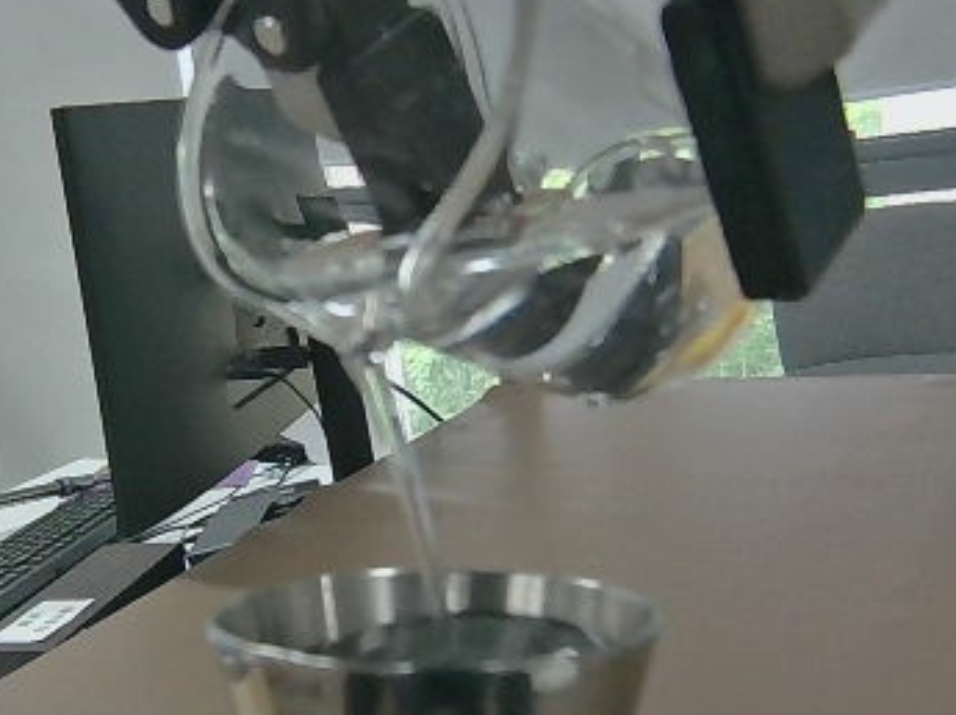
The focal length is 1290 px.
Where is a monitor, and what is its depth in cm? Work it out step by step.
Location: (181, 422)
Edge pixels: (158, 101), (219, 478)
Size in pixels = sqrt((219 - 158)^2 + (478 - 101)^2) = 382 px
Physical size: about 31.2 cm
Depth = focal length * physical size / size in pixels = 1290 * 31.2 / 382 = 105.4 cm
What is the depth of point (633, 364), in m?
0.177
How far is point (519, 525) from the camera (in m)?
0.953
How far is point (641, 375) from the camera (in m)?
0.179
